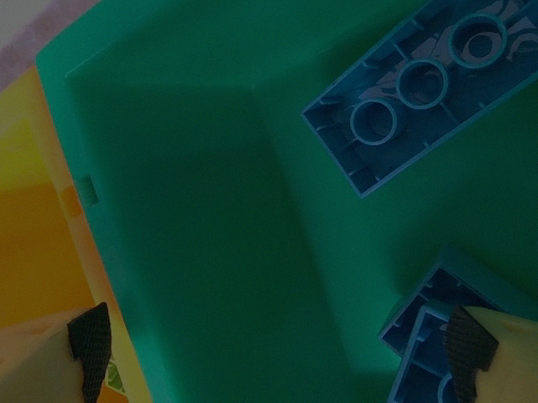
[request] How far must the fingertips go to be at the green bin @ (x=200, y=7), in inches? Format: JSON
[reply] {"estimate_in": 3.0}
